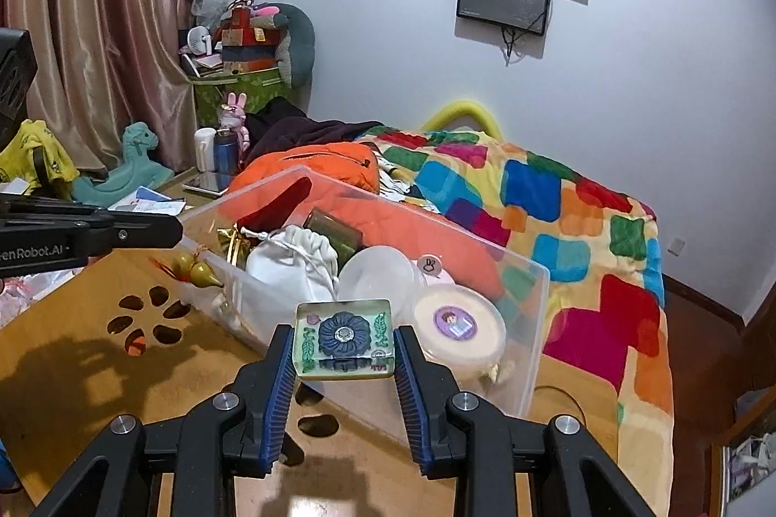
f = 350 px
the depth move for the white lid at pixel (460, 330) to reach the dark flower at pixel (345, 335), relative to the camera, is closer
toward the white drawstring bag at pixel (295, 259), the camera-relative depth direction for the dark flower: farther
Carrying the white lid to the white drawstring bag at pixel (295, 259) means a horizontal move to the left in the frame.
